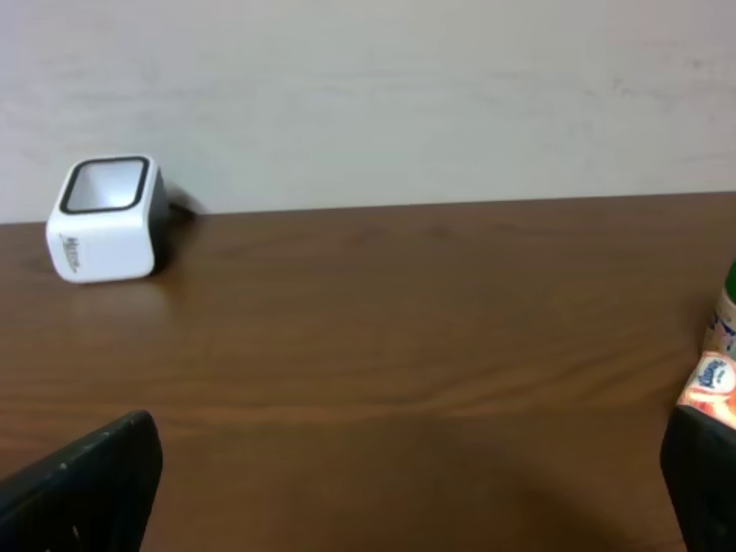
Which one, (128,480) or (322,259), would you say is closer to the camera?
(128,480)

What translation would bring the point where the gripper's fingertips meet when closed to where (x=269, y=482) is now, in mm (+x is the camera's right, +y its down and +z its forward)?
(-63, 83, 193)

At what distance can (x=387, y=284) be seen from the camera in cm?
46.2

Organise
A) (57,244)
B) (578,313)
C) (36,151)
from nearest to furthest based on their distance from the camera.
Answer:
1. (578,313)
2. (57,244)
3. (36,151)

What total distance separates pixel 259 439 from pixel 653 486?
232 mm

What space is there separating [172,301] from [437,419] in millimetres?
269

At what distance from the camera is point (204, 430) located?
0.325m

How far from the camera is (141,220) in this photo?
473 mm

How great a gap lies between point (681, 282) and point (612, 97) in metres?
0.252

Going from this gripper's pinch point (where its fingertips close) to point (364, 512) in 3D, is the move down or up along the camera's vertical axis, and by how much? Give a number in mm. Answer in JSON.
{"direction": "down", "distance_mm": 93}

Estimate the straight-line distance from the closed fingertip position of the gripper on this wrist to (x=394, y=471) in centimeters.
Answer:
20.8

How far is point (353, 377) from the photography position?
35.7cm

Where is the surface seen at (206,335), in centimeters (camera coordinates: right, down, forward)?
(-12.9, 4.8, 41.2)

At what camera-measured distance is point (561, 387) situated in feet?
1.101

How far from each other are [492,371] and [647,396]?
0.104 m

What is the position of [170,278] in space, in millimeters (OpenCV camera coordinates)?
(-188, 2, 494)

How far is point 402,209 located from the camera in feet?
1.998

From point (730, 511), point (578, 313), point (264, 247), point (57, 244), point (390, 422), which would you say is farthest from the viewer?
point (264, 247)

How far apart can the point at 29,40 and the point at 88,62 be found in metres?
0.054

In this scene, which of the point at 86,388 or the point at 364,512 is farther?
the point at 86,388

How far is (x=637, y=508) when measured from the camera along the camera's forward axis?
25.6 centimetres

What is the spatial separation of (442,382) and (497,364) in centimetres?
4.5

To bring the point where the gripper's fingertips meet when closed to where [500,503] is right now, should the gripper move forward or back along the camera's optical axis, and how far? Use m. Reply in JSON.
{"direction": "forward", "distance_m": 0.170}

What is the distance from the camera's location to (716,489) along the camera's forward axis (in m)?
0.075

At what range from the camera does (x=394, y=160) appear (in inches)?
23.46

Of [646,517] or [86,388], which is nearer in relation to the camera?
[646,517]

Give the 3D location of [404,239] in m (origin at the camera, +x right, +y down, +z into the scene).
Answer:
(0.040, -0.039, 0.535)
